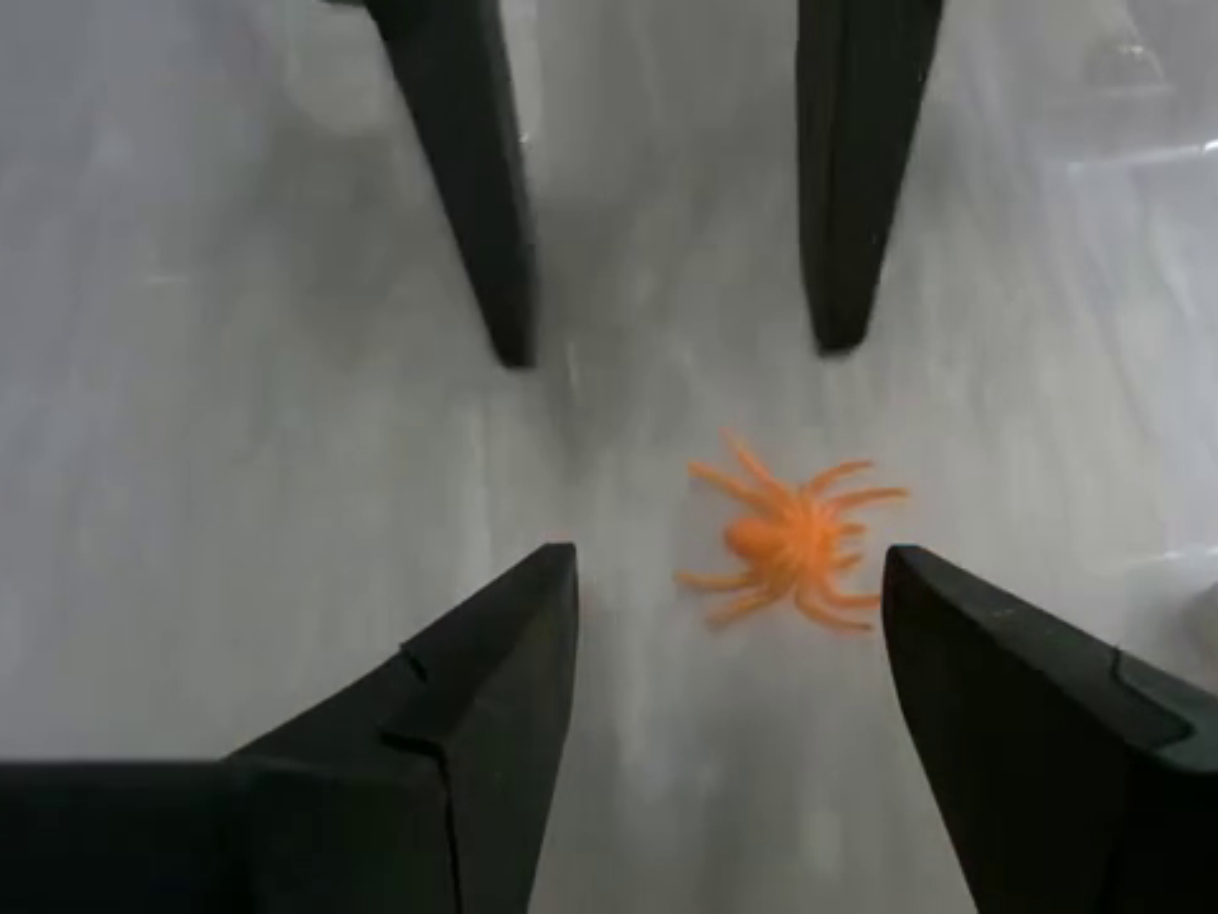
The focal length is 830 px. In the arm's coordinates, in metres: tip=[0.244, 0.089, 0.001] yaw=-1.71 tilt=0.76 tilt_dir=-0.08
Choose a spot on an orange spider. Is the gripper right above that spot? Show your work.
Orange spider: at (790, 539)
Going straight down, the gripper lands at: (752, 609)
Gap right in the picture ≈ 0.006 m
Gap up in the picture ≈ 0.010 m
Picture right, in the arm's axes = (cos(yaw), sin(yaw)) = (cos(-1.71), sin(-1.71)) = (-0.139, -0.990)
Picture up, in the arm's axes = (-sin(yaw), cos(yaw)) = (0.990, -0.139)
Move = gap right · picture right + gap up · picture up = 0.006 · (-0.139, -0.990) + 0.010 · (0.990, -0.139) = (0.009, -0.007) m
Target = tip + move = (0.244, 0.089) + (0.009, -0.007) = (0.253, 0.082) m
Length of the move = √(0.009² + (-0.007)²) = 0.011 m
Lined up (within 0.02 m)? 0.011 < 0.02, so yes
